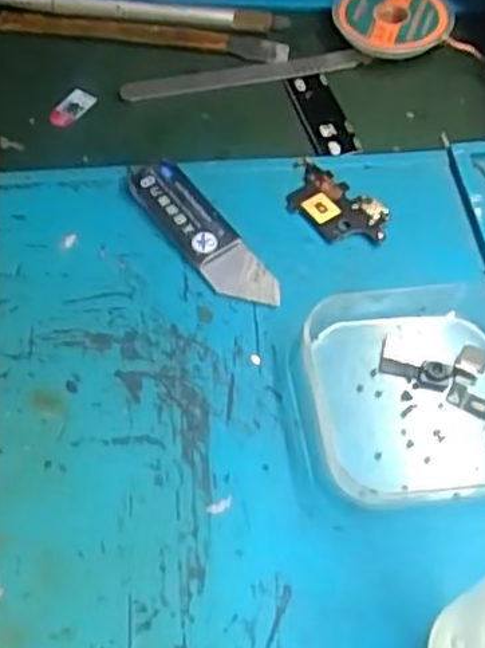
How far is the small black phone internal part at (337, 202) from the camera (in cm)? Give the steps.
Opposite edges: (296, 188), (384, 239)
Physical size across the view ≈ 3.4 cm
Size in pixels = √((384 - 296)² + (239 - 188)²) = 102 px
Focal length ≈ 770 px
Depth = focal length · physical size / size in pixels = 770 · 3.4 / 102 = 25.7 cm
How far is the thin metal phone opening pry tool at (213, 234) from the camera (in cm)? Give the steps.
Opposite edges: (140, 165), (266, 306)
Physical size across the view ≈ 6.2 cm
Size in pixels = √((266 - 140)² + (306 - 165)²) = 189 px
Depth = focal length · physical size / size in pixels = 770 · 6.2 / 189 = 25.3 cm
